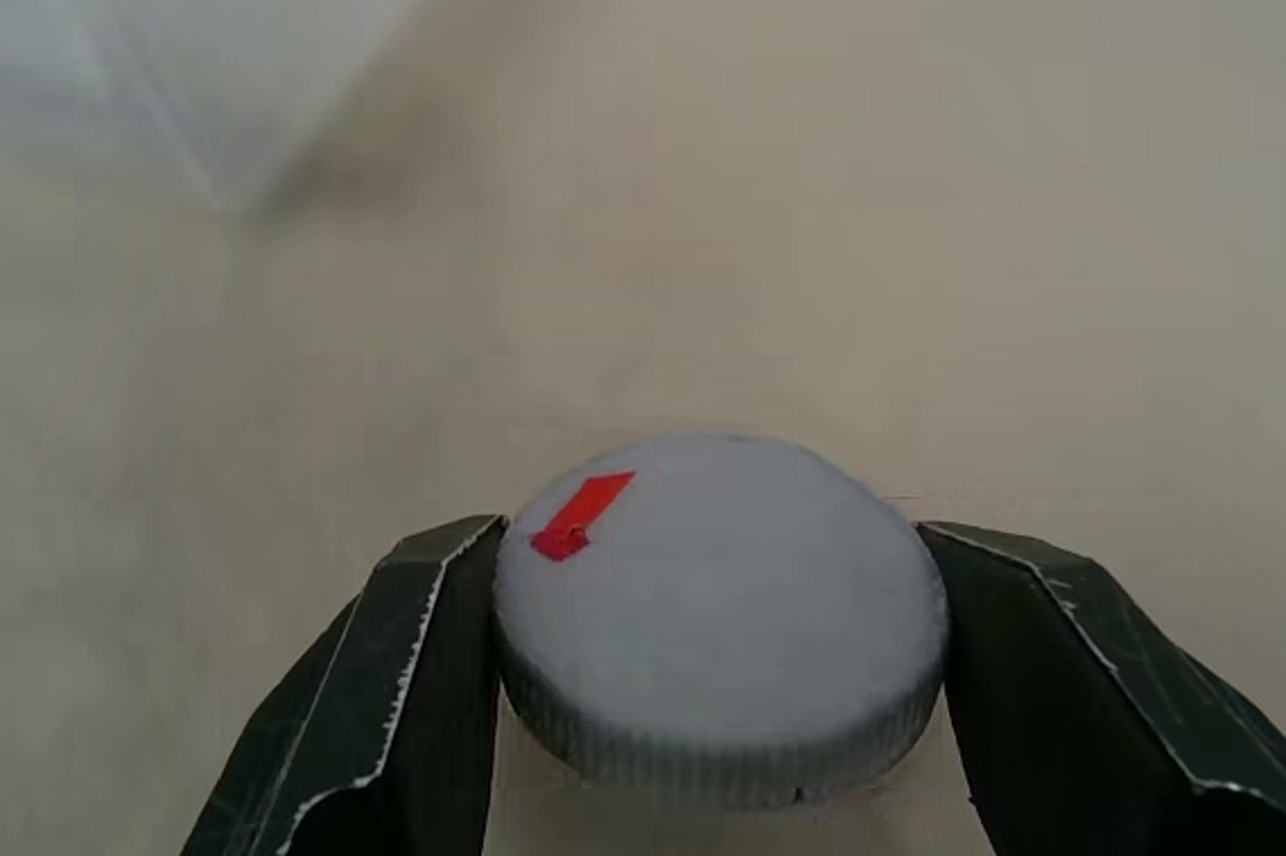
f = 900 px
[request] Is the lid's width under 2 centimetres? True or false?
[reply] False
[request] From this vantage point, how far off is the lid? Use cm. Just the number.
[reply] 8.4
